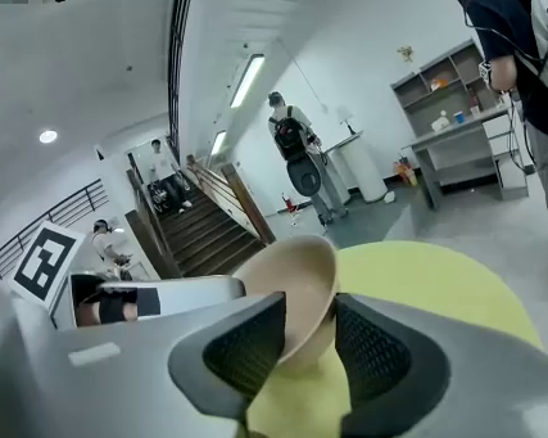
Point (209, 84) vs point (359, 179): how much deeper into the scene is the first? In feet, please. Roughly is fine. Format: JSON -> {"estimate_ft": 2}
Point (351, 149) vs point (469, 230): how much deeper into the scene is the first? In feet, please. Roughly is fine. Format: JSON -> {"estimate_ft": 3}
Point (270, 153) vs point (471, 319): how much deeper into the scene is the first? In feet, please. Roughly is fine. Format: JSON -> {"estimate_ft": 12}
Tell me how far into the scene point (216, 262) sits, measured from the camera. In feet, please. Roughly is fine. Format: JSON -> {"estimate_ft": 9}
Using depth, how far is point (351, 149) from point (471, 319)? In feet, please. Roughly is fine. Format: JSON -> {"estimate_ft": 6}
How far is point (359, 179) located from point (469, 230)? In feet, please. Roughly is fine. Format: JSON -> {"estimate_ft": 4}
